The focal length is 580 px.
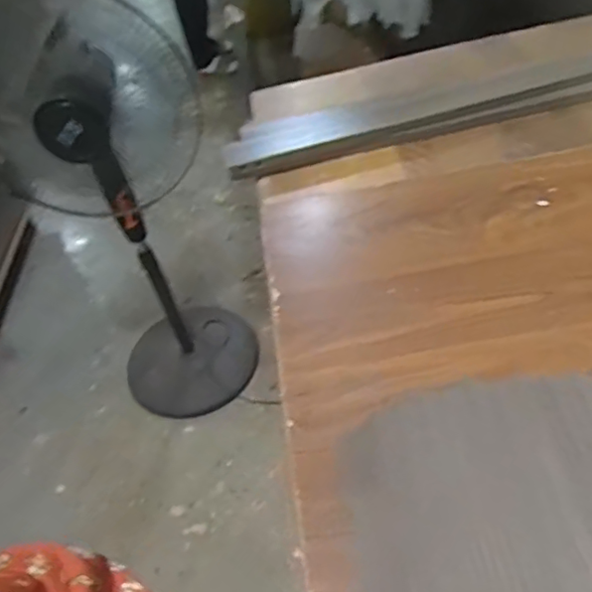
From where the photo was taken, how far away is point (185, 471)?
1428 mm

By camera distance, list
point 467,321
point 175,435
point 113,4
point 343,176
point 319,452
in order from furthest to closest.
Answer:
point 175,435 → point 113,4 → point 343,176 → point 467,321 → point 319,452

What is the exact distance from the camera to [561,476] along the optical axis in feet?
1.28

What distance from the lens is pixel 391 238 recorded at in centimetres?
62.5

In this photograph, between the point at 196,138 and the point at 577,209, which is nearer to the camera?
the point at 577,209

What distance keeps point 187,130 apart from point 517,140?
580 mm

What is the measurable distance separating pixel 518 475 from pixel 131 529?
1154 mm

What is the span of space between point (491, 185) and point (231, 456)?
98.3 cm

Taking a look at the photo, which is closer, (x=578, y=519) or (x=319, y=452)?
(x=578, y=519)

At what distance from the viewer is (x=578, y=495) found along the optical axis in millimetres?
380

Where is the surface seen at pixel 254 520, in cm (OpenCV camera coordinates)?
(-9.7, 53.2, 135.4)

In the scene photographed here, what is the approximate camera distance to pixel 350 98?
93.3cm

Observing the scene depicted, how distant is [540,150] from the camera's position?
722 millimetres

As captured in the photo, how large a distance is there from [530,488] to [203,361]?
1.26 meters

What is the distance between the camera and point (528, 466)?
1.301 feet

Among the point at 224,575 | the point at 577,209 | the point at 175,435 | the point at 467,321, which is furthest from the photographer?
the point at 175,435

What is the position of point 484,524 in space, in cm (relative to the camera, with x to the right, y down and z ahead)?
(12.2, 14.9, 37.6)

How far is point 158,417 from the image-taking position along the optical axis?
1.54 m

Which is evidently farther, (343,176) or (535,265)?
(343,176)

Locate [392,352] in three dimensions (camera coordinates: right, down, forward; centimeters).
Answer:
(8.8, 5.1, 53.0)

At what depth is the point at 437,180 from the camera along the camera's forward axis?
2.297ft

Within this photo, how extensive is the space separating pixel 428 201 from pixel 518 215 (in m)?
0.10

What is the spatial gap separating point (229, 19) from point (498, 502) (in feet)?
4.71
